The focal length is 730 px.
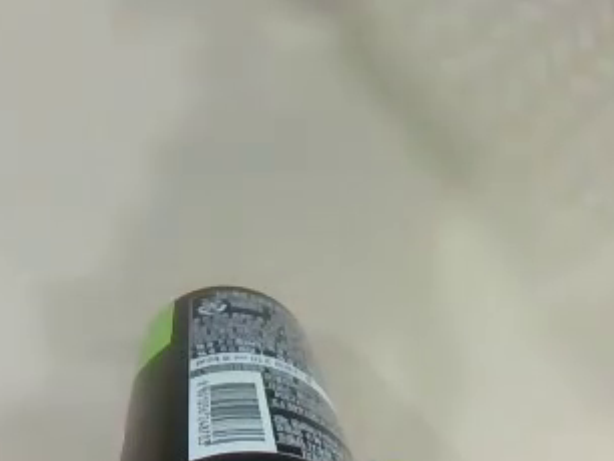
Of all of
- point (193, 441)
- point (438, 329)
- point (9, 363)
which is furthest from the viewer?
point (438, 329)

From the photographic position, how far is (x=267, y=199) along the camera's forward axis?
10.36 inches

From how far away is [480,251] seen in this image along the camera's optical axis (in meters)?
0.28

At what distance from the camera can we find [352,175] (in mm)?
267

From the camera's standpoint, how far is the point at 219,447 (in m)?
0.12

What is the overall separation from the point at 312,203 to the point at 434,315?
2.59 inches

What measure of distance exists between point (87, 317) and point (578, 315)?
19.9 cm

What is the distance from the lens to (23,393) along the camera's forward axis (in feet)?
0.85

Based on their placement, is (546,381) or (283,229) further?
(546,381)

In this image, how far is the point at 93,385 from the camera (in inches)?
10.36

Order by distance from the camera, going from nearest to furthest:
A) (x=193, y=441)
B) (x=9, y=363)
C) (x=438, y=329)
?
(x=193, y=441)
(x=9, y=363)
(x=438, y=329)

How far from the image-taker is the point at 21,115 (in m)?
0.24

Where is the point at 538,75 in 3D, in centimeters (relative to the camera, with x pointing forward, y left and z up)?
(27.2, -9.1, 6.1)

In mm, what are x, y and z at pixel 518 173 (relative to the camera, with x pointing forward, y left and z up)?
(277, -83, 23)

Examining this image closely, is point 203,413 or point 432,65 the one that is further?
point 432,65

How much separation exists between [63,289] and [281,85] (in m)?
0.11

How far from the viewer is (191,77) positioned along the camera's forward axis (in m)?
0.25

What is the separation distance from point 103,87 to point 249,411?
154 mm

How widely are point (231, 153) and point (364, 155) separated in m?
0.05

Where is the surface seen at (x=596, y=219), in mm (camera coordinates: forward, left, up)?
(286, -120, 6)

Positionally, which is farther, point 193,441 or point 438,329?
point 438,329

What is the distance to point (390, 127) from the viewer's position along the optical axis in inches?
10.49
